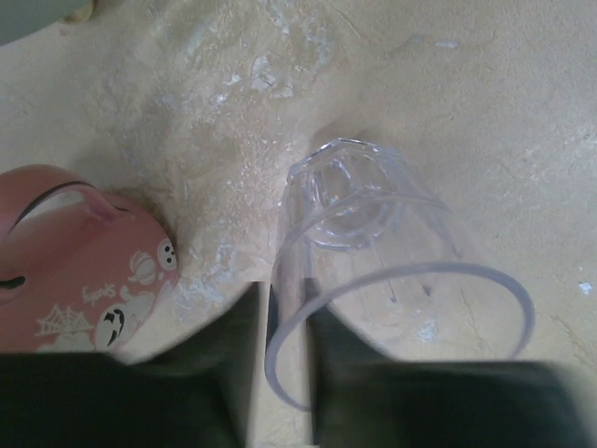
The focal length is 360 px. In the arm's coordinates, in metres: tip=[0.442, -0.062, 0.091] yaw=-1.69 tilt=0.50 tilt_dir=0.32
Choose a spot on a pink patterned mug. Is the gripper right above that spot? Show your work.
Pink patterned mug: pixel (88, 266)
Where the gripper would land: (310, 235)
Gap right in the image ≈ -0.095 m
Gap up in the image ≈ -0.001 m
Image right, in the arm's axes = (cos(yaw), sin(yaw)) = (cos(-1.69), sin(-1.69)) = (-0.119, -0.993)
Image up, in the arm's axes = (-sin(yaw), cos(yaw)) = (0.993, -0.119)
Move = gap right × image right + gap up × image up = -0.095 × (-0.119, -0.993) + (-0.001) × (0.993, -0.119) = (0.010, 0.094) m
New position = tip + move = (0.442, -0.062) + (0.010, 0.094) = (0.452, 0.032) m
Length of the move = √(0.010² + 0.094²) = 0.095 m
Lined up (within 0.02 m)? 0.095 ≥ 0.02, so no
